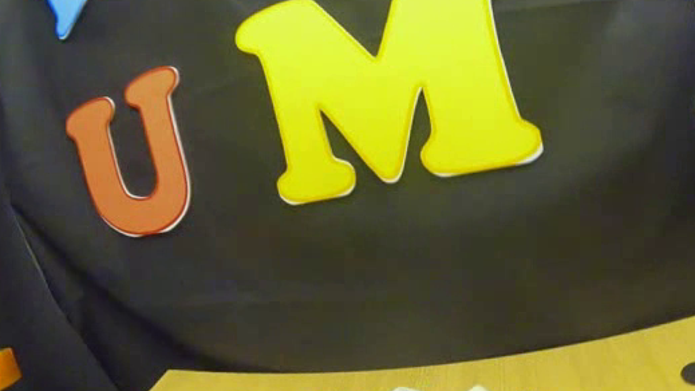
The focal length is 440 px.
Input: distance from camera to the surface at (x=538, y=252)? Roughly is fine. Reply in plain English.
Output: Roughly 22 inches.
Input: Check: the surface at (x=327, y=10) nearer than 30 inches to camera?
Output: yes
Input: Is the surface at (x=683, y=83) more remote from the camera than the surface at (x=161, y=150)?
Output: no
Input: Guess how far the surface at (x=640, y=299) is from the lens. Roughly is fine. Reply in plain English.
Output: Roughly 21 inches from the viewpoint.
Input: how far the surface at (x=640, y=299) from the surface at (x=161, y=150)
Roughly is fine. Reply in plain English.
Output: Estimated: 32 inches.
